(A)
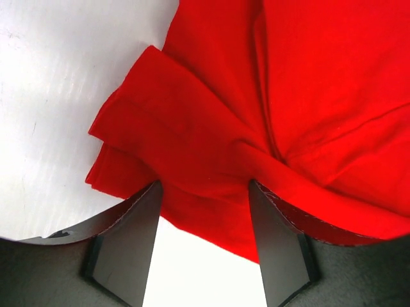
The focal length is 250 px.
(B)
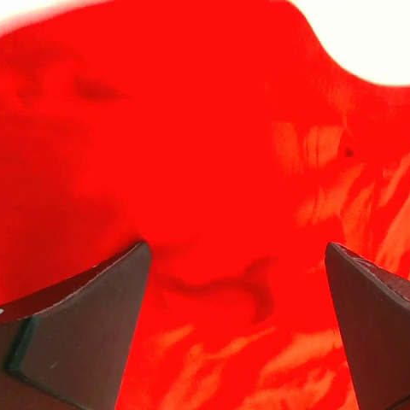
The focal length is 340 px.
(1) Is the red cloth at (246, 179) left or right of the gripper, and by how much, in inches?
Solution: right: 0.2
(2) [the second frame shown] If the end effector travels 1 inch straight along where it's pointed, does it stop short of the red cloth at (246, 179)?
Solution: yes
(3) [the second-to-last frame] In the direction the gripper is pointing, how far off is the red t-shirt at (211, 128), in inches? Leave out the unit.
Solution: 0.8
